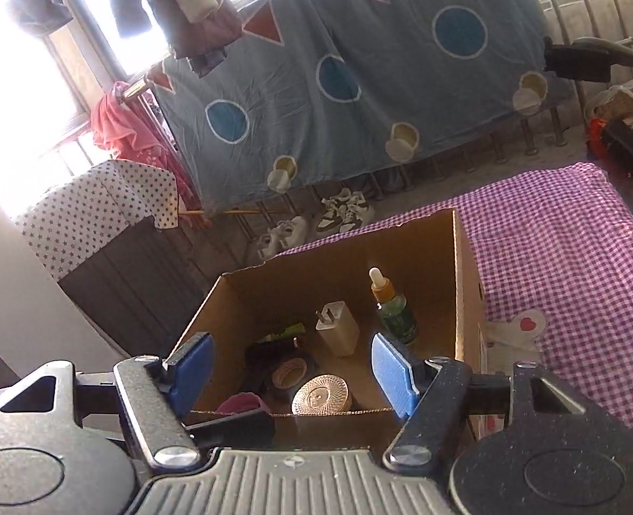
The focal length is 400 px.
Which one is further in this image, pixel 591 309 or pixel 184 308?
pixel 184 308

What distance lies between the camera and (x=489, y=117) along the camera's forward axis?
1.38 meters

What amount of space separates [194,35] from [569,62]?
1.07 m

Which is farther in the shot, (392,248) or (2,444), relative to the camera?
(392,248)

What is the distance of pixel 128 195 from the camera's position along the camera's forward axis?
4.043 ft

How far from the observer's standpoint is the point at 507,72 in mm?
1254

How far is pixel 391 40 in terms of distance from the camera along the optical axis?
130.0 cm

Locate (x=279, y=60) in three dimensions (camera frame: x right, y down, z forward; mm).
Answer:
(-135, -766, 1440)

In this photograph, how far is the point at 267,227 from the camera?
1979mm

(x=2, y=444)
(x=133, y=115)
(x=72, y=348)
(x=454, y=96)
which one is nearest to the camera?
(x=2, y=444)

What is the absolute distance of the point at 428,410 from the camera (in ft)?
0.23

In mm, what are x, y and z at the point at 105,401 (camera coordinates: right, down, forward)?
(-46, 32, 77)

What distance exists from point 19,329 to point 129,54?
166.5 centimetres

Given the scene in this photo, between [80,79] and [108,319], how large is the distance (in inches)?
57.25

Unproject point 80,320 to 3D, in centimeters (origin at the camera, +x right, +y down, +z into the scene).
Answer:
(-64.6, 17.8, 97.2)

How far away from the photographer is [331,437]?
26.8 cm

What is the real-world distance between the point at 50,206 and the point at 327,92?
1072 mm

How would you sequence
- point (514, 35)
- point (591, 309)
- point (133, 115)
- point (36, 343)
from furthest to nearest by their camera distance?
point (133, 115) > point (514, 35) > point (36, 343) > point (591, 309)

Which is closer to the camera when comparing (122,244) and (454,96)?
(122,244)

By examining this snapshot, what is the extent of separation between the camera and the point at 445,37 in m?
1.25

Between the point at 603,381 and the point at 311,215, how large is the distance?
1.67m

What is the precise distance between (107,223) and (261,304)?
0.91m

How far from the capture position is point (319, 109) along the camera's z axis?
1524mm
